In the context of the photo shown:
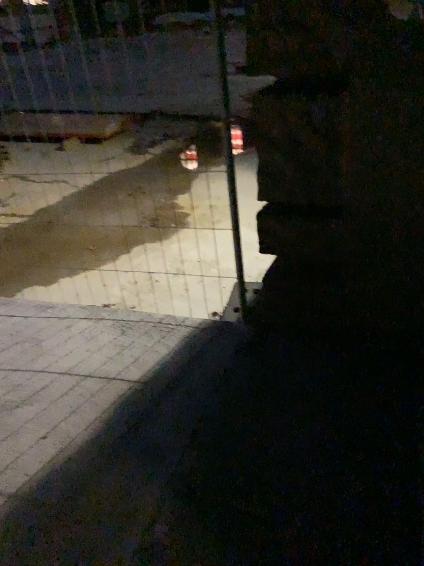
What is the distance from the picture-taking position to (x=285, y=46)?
5.64 feet

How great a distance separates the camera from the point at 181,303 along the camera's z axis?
322 centimetres

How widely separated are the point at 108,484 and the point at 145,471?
5.4 inches

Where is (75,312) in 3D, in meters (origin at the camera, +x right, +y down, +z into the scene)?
(-0.79, 0.20, 2.73)

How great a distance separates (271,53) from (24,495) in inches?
73.2

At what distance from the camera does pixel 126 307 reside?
3.12m

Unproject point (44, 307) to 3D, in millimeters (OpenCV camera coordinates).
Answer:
(-1011, 184, 2838)

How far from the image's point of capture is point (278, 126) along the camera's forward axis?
1885mm

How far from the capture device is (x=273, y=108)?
6.11 ft

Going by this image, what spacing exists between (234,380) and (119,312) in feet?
3.09

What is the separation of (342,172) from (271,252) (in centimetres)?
53

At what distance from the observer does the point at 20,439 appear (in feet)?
6.32

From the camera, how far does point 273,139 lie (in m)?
1.91

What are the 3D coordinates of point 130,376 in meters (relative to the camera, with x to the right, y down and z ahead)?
(-0.37, 0.46, 2.17)

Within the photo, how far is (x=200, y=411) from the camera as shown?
6.32 feet

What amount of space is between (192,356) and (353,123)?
4.06 feet

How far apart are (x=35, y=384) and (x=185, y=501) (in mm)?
1019

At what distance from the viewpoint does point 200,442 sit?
1.78 metres
